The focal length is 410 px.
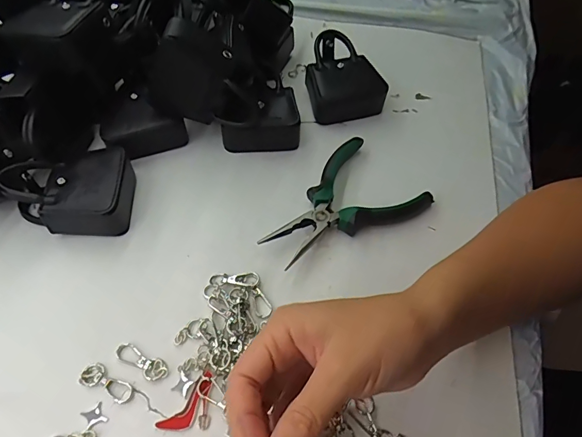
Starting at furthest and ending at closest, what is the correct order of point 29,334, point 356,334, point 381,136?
point 381,136, point 29,334, point 356,334

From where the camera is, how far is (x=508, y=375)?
0.980ft

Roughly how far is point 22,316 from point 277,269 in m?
0.200

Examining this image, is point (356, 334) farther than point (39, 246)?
No

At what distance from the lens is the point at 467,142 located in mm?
446

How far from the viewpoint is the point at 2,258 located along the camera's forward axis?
337mm

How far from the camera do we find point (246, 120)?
38.3cm

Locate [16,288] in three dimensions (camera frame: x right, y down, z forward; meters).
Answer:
(-0.219, 0.056, 0.325)

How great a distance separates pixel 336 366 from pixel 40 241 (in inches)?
11.11

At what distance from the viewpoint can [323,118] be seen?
439 millimetres

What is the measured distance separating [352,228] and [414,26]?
1.138 feet

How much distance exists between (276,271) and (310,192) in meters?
0.082

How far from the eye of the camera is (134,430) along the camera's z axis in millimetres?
270

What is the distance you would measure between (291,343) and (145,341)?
0.140 m

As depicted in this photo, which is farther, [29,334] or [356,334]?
[29,334]

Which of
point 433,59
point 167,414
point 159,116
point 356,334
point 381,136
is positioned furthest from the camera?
point 433,59

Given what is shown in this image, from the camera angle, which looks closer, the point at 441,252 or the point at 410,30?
the point at 441,252

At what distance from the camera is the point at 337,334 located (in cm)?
21.1

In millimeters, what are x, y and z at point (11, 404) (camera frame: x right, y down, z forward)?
(-192, 127, 278)

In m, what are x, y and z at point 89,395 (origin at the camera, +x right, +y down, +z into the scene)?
(-0.139, 0.122, 0.281)

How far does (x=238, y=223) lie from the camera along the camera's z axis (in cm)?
37.2

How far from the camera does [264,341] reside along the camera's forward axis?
0.722ft

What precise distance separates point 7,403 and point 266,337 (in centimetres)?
20.0
